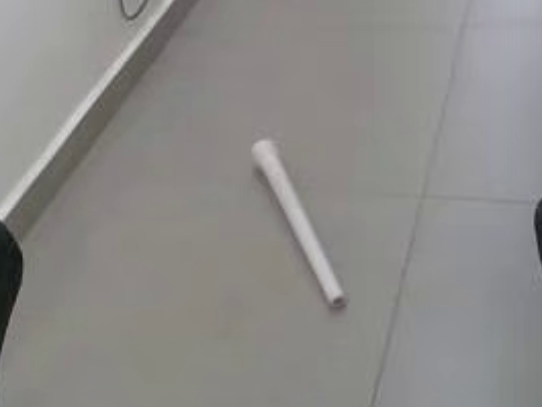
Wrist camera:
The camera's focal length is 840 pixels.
Operator: Please verify whether the lens is less than 2 m from point x=332, y=297. Write 1 for yes and 0 for no.
Robot: 1
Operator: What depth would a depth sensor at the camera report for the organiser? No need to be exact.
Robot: I can't see the organiser here.
Operator: More than 2.5 m between the camera and point x=52, y=146? Write 1 for yes and 0 for no.
Robot: 0
